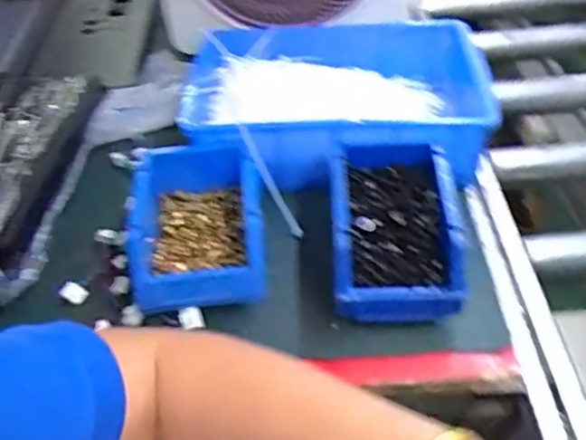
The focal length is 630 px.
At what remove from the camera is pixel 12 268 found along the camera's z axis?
0.510m

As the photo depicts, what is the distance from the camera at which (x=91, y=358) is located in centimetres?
32.6

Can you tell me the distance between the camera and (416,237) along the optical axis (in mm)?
525

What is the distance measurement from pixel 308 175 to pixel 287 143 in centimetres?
4.7

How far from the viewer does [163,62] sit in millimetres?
742

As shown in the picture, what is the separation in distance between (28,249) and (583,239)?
0.525 m

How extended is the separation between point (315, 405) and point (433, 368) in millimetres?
190

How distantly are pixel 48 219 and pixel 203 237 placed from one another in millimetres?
153

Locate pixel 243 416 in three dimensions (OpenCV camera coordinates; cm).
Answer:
(-2.6, 10.4, 33.2)

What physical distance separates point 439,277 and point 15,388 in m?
0.314

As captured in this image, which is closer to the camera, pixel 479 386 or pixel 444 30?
pixel 479 386

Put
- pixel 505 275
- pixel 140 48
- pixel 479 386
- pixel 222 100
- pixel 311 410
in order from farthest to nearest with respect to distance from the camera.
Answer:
pixel 140 48 > pixel 222 100 > pixel 505 275 > pixel 479 386 > pixel 311 410

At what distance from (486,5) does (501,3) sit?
0.086ft

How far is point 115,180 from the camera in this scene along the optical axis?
67.7cm

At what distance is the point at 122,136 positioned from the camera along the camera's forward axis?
28.51 inches

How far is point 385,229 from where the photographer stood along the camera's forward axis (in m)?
0.533

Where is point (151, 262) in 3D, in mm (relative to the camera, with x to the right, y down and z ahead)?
(-122, 36, 541)

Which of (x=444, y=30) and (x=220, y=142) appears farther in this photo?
(x=444, y=30)

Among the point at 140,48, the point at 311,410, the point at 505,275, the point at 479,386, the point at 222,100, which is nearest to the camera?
the point at 311,410

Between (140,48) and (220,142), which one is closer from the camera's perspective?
(220,142)

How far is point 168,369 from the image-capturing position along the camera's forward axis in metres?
0.344

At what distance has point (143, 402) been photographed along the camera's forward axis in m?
0.344

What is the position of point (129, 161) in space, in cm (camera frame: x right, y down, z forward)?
(-18.1, -6.5, 69.5)
